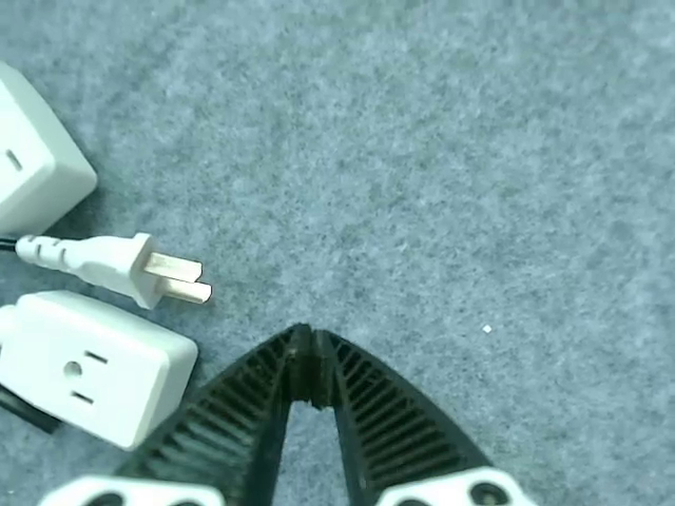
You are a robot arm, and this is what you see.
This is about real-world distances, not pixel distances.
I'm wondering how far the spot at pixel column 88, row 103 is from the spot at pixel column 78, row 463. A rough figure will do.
Roughly 12cm in a straight line.
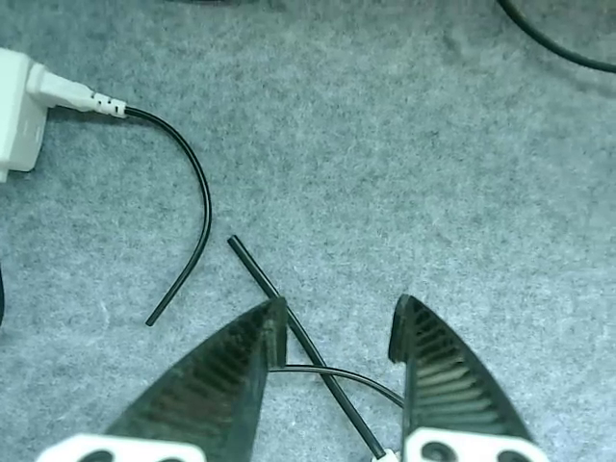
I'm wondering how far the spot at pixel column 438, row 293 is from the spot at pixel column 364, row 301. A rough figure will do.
Roughly 4cm in a straight line.
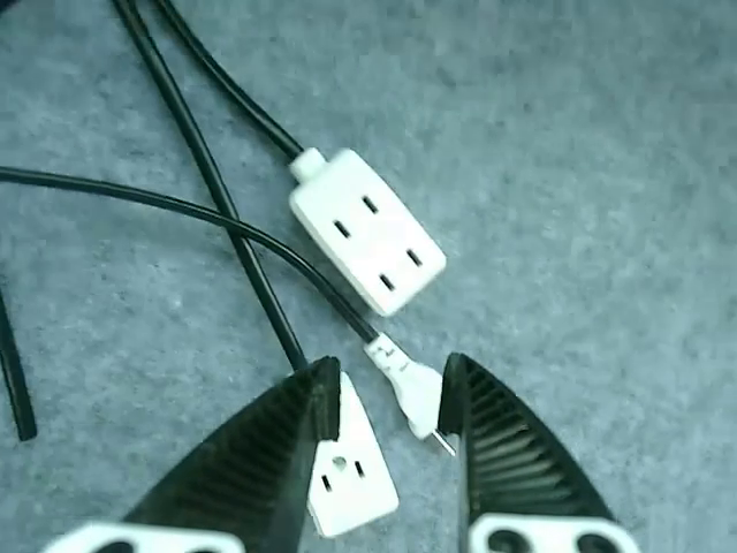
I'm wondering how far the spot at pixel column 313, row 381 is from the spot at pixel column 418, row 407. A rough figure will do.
Roughly 8cm in a straight line.
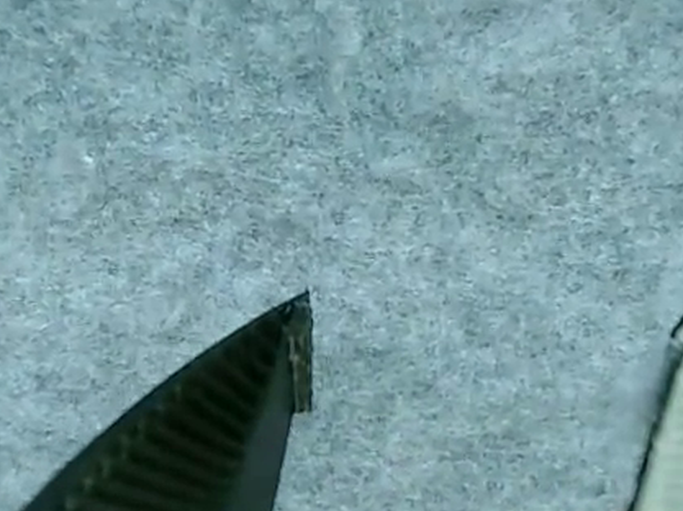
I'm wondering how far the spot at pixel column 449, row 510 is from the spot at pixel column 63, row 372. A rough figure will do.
Roughly 10cm in a straight line.
